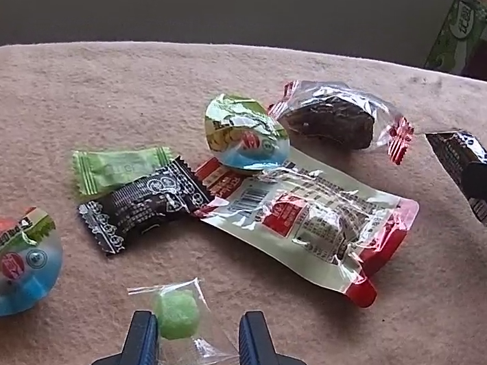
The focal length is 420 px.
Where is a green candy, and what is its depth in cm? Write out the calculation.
Location: (177, 309)
Edge pixels: (172, 290), (182, 338)
Span in pixels = √((182 - 172)² + (338 - 290)²) = 49 px
Physical span ≈ 1.5 cm
Distance = focal length · physical span / span in pixels = 420 · 1.5 / 49 = 12.9 cm
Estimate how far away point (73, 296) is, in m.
0.148
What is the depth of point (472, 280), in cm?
18.5
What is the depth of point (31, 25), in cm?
65.1
